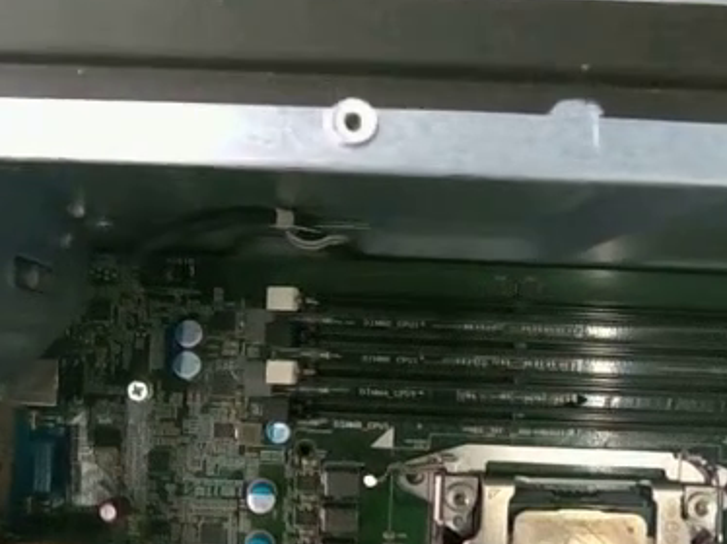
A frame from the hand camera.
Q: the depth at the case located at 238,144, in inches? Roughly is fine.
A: 3 in
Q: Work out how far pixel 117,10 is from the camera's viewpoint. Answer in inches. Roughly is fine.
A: 3 in
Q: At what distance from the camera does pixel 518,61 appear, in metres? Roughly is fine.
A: 0.08 m
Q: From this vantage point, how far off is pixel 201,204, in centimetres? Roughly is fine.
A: 17 cm
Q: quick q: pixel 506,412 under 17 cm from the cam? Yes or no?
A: No
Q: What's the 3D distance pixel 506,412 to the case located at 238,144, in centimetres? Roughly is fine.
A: 17 cm
